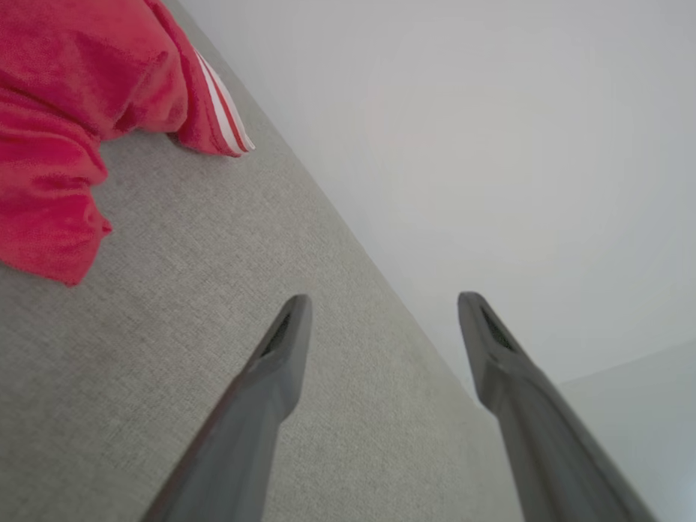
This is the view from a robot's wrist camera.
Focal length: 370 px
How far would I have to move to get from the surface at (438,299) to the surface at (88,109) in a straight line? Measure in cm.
approximately 60.9 cm

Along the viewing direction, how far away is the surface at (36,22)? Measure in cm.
approximately 12.8 cm

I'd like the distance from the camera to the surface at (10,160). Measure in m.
approximately 0.133 m

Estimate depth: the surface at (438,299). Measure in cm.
approximately 68.1 cm

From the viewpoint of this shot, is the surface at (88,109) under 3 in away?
no

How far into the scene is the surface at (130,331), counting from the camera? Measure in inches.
approximately 7.3 in

